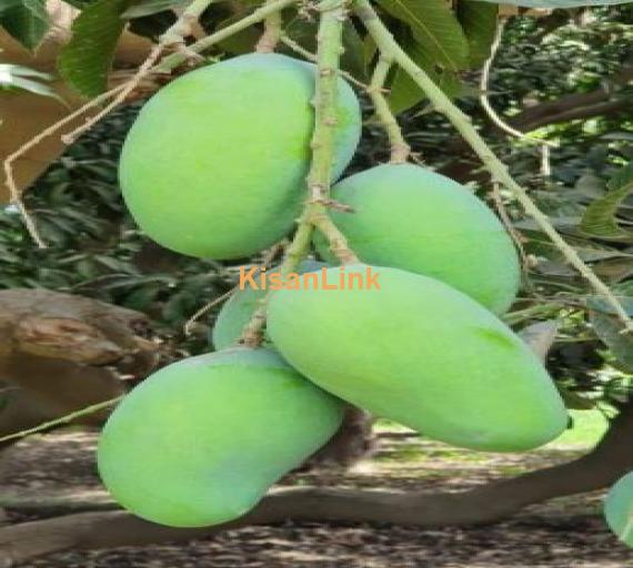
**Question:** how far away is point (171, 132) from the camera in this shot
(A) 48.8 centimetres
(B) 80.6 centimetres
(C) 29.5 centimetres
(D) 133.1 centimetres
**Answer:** B

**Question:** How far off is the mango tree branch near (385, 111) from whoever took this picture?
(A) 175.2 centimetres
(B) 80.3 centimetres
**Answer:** B

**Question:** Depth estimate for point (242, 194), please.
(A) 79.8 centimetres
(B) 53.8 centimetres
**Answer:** A

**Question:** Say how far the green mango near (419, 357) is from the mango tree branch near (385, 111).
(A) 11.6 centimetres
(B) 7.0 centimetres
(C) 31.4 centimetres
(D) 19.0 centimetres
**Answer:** A

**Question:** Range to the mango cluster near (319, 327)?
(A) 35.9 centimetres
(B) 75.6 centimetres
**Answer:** B

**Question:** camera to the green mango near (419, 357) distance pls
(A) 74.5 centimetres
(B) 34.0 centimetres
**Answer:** A

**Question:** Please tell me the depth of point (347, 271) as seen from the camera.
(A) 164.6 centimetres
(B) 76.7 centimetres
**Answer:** B

